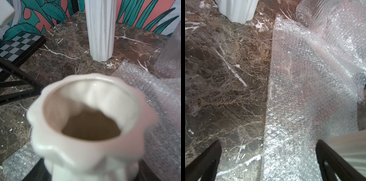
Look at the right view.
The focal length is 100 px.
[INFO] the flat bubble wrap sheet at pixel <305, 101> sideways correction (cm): right by 9.6
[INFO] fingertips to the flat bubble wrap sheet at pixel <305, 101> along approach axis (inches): 5.9
